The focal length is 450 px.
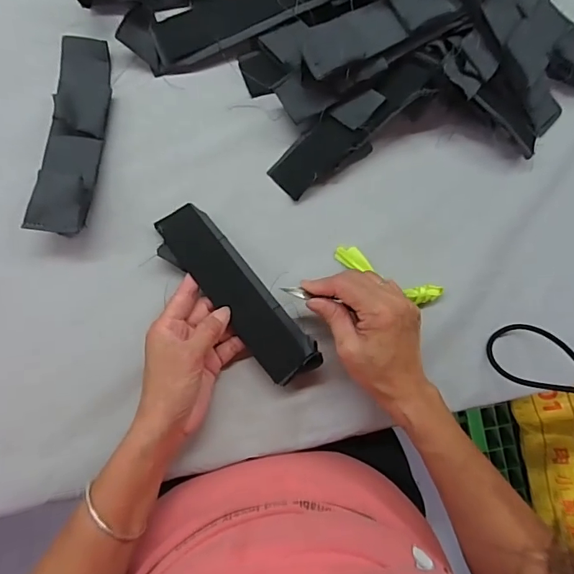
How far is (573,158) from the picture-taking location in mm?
480

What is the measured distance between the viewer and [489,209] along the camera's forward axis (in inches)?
18.55

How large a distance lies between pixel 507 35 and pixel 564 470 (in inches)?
31.33

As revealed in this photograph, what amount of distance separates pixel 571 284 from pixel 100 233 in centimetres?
47.9

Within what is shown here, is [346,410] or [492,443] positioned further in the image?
[492,443]

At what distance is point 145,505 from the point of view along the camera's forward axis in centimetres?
35.4

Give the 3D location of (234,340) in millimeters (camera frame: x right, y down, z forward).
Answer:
(-47, 48, 402)

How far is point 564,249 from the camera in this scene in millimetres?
475

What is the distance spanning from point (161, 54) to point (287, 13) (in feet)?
0.42

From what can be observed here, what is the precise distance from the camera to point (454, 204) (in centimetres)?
46.9

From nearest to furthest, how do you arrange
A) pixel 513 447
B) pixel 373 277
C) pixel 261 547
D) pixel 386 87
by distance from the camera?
pixel 261 547 → pixel 373 277 → pixel 386 87 → pixel 513 447

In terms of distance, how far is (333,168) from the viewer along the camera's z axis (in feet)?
1.43

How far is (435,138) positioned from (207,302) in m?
0.29

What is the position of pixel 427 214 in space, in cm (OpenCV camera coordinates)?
(14.9, -7.6, 46.9)

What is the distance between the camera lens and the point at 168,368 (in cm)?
34.8

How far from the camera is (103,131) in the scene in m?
0.41

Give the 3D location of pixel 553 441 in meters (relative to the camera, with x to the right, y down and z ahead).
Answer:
(0.521, 0.302, 0.864)

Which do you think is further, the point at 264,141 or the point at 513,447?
the point at 513,447

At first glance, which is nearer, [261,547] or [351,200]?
[261,547]

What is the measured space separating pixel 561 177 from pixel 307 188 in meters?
0.28

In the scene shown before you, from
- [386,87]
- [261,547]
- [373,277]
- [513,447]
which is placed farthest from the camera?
[513,447]

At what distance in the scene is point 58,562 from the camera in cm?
32.0

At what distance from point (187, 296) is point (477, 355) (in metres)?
0.29
